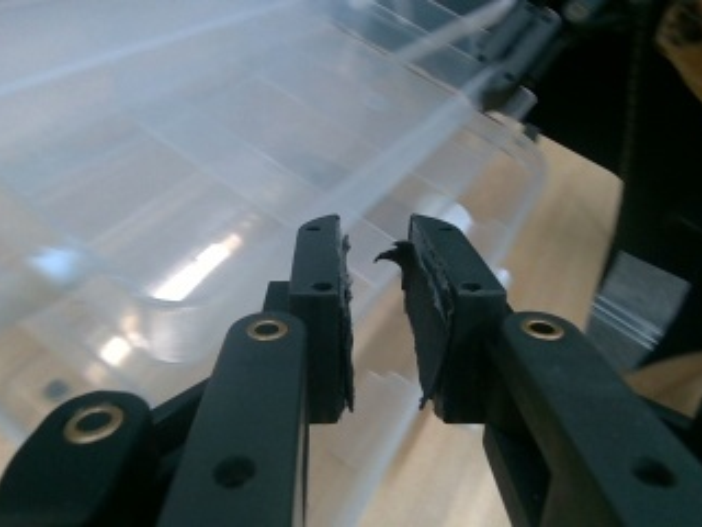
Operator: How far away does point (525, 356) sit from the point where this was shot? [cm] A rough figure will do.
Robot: around 7 cm
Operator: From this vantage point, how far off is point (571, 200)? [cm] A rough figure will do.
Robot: around 48 cm
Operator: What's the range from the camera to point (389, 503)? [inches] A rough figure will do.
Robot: around 10 in
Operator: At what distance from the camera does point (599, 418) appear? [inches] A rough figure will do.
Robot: around 2 in
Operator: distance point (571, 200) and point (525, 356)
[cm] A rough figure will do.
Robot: around 46 cm
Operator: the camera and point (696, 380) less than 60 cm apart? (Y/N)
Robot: Y
